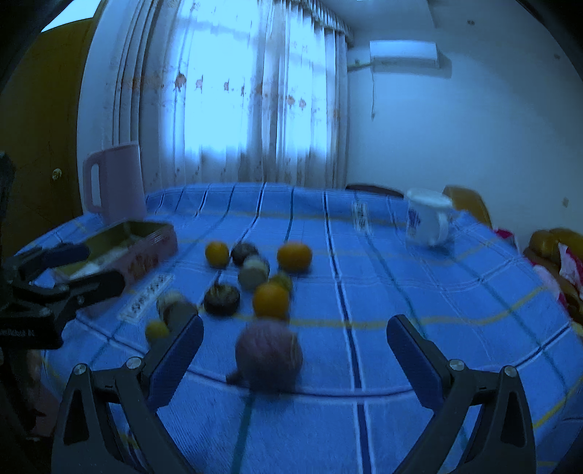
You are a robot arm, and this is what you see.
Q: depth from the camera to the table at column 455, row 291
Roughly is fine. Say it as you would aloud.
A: ten inches
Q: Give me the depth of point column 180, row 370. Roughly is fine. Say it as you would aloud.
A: three inches
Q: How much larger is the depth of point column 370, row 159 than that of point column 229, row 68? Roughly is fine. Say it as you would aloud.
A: fifty-one inches
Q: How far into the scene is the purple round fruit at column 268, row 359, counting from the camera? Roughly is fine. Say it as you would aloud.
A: five inches
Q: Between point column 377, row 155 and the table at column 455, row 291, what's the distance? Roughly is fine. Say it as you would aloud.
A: ninety-seven inches
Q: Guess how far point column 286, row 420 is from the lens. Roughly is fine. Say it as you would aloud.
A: five inches
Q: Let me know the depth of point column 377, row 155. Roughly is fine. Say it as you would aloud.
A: ninety inches
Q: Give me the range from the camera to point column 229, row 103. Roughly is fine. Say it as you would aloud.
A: forty-seven inches
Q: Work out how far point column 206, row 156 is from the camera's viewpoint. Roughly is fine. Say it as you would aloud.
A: forty-nine inches
